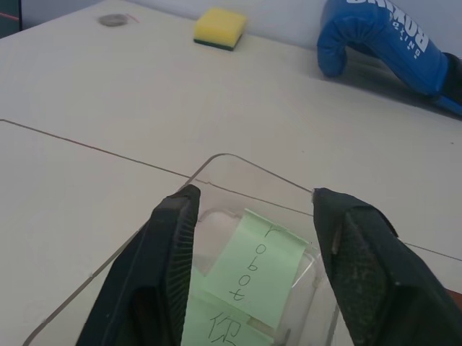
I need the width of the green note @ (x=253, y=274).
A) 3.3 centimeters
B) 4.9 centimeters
B) 4.9 centimeters
